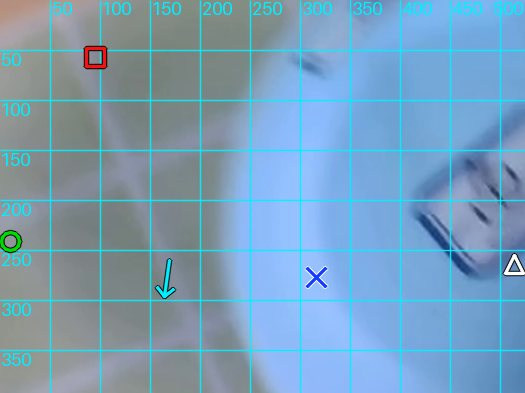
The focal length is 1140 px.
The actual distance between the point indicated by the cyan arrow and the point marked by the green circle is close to 36 mm.
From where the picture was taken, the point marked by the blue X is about 248 mm away.
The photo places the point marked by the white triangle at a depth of 252 mm.
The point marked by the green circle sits 259 mm from the camera.
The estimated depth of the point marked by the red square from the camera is 258 mm.
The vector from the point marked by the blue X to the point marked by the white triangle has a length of 44 mm.
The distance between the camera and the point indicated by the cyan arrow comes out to 258 mm.
